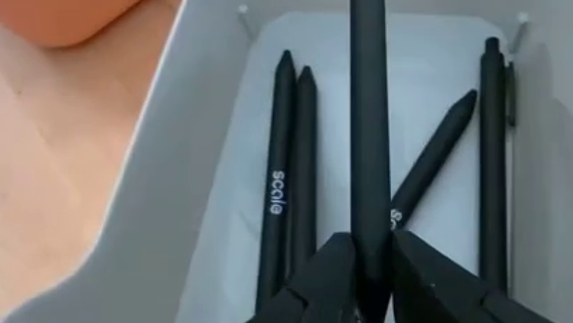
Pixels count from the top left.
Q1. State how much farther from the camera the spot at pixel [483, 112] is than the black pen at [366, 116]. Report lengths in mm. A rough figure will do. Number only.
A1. 66

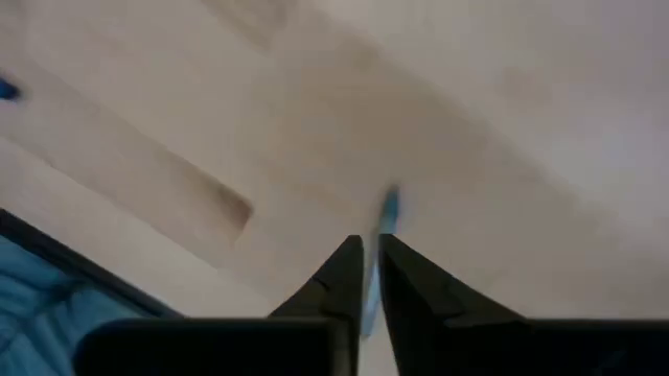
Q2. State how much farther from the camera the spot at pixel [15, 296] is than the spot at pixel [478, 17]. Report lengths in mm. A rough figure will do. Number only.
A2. 76

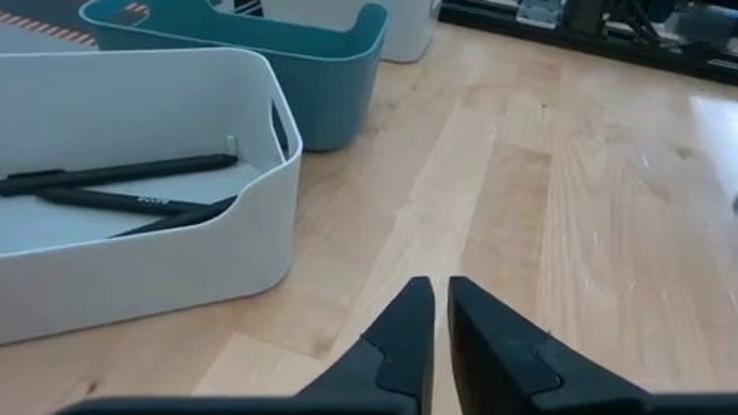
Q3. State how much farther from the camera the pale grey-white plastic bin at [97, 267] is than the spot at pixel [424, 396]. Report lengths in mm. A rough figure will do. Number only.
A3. 134

